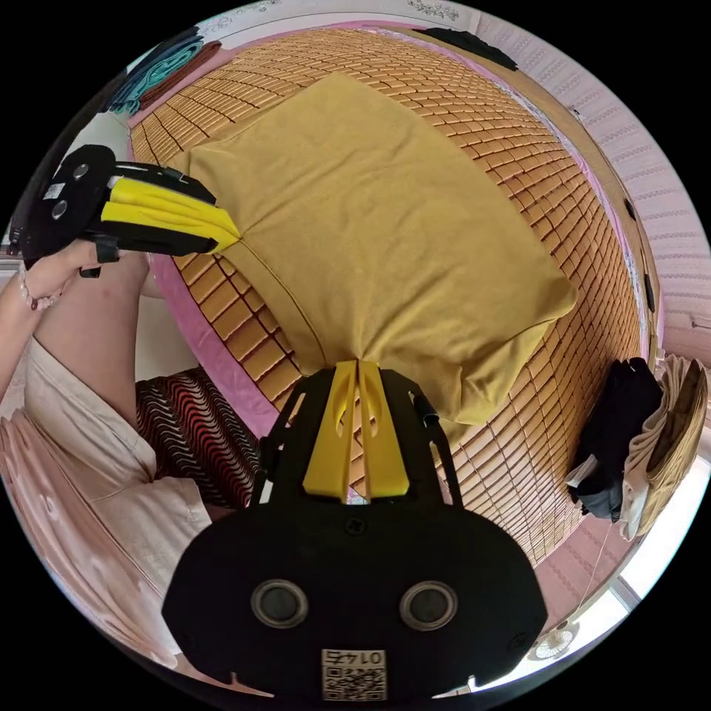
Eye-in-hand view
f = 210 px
Prompt: So how far away from us is the spot at x=476, y=212 in this picture? Reply in plain English.
Response: Looks like 134mm.

Prompt: From where this photo was taken, how far away is the spot at x=487, y=227? Reply in plain English.
Response: Depth: 136mm.

Prompt: Is the spot at x=282, y=286 more distant from the camera than 300mm? Yes or no?
Response: no

Prompt: Depth of the spot at x=383, y=296 from the viewer? Reply in plain English.
Response: 136mm.

